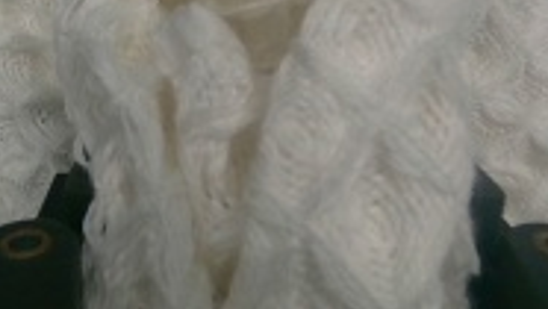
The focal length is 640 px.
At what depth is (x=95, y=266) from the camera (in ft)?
0.246

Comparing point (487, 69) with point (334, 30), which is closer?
point (334, 30)

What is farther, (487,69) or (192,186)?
(487,69)

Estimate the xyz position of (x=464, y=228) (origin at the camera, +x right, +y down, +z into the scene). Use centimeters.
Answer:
(2.1, 0.8, 7.7)

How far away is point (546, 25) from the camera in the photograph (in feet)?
0.357

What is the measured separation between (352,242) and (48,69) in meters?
0.053

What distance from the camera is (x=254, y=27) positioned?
0.299 ft

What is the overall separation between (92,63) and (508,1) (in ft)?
0.227

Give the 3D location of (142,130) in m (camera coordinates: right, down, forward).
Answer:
(-0.016, -0.003, 0.077)

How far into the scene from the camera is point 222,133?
0.253 ft

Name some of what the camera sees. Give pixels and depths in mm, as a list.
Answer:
- white waffle cloth [307,119]: 72 mm

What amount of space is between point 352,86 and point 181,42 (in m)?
0.023

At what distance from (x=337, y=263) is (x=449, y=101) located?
25 mm

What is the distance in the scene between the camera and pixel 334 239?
0.069 meters

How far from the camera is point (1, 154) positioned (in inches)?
3.49

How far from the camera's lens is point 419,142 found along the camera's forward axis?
7.4 centimetres

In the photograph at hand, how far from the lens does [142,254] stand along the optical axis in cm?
7.4
